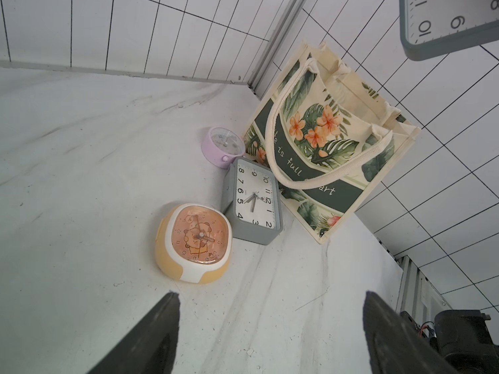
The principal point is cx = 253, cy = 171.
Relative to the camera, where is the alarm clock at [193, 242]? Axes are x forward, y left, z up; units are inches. (11.3, 3.6, -3.2)
